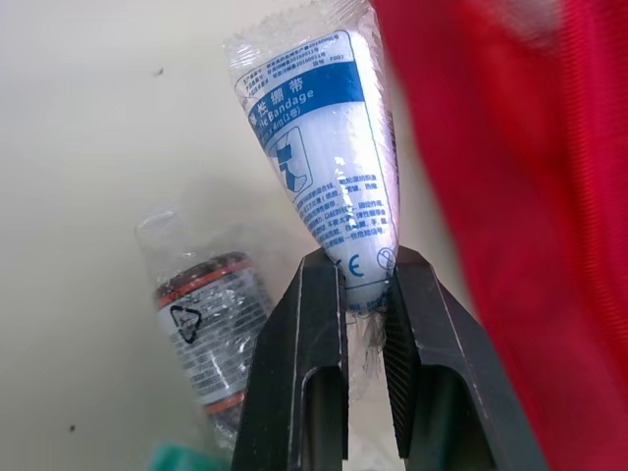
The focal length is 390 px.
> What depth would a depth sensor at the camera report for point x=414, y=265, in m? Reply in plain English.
Somewhere near 0.078 m.
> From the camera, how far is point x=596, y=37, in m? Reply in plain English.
Roughly 0.129 m from the viewpoint.
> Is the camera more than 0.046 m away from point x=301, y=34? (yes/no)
yes
